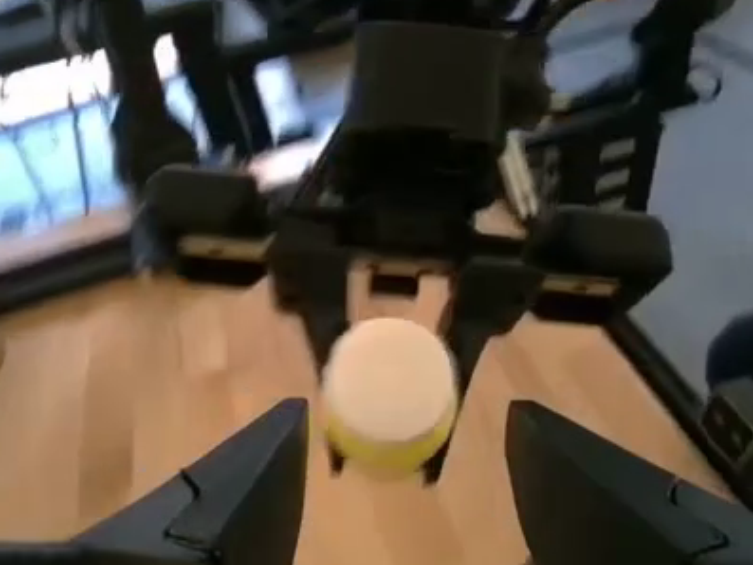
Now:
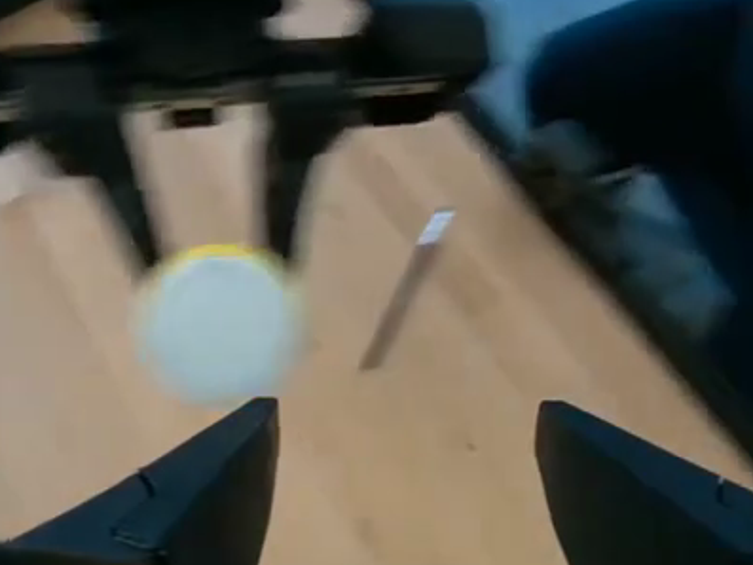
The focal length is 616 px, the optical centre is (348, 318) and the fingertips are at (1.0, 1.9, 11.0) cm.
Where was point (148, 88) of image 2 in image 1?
[368, 251]
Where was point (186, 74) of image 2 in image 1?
[402, 239]
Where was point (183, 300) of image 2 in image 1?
[361, 354]
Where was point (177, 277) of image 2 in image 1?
[361, 336]
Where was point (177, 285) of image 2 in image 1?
[360, 342]
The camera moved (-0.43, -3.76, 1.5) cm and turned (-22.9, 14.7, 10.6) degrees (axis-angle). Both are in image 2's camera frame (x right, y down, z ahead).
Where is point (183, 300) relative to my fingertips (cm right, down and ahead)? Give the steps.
In image 1: (361, 354)
Lens distortion: small
Corrected for the turn = (361, 354) rotated by (22.9, -14.7, -10.6) degrees = (177, 109)
Shift in y = 109 - 300 = -191 px
Pixels from centre = 109 - 318 = -209 px
Depth = (focal length * move down - pixels from centre * move ahead) / shift = (616 * (-3.76) - (-209) * 1.5) / (-191) = (-2316.16 - (-313.5)) / (-191) = -2002.66 / (-191) = 10.5 cm
Right of the camera = (x - centre x) * depth / focal length = (183 - 348) * 10.5 / 616 = -2.8 cm
Down from the camera = (y - centre y) * depth / focal length = (300 - 318) * 10.5 / 616 = -0.3 cm
From the fingertips = (right, down, depth) - fingertips = (-2.8, -0.3, 10.5) - (1.0, 1.9, 11.0) = (-3.8, -2.2, -0.5) cm
If I closed now, would that point be between the fingertips? no
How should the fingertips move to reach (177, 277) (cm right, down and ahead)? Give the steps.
In image 1: (361, 336)
Lens distortion: small
Corrected for the turn = (361, 336) rotated by (22.9, -14.7, -10.6) degrees = (173, 88)
Shift in y = 88 - 277 = -189 px
Pixels from centre = 88 - 318 = -230 px
Depth = (focal length * move down - pixels from centre * move ahead) / shift = (616 * (-3.76) - (-230) * 1.5) / (-189) = (-2316.16 - (-345)) / (-189) = -1971.16 / (-189) = 10.4 cm
Right of the camera = (x - centre x) * depth / focal length = (177 - 348) * 10.4 / 616 = -2.9 cm
Down from the camera = (y - centre y) * depth / focal length = (277 - 318) * 10.4 / 616 = -0.7 cm
From the fingertips = (right, down, depth) - fingertips = (-2.9, -0.7, 10.4) - (1.0, 1.9, 11.0) = (-3.9, -2.6, -0.6) cm
If I closed now, would that point be between the fingertips? no
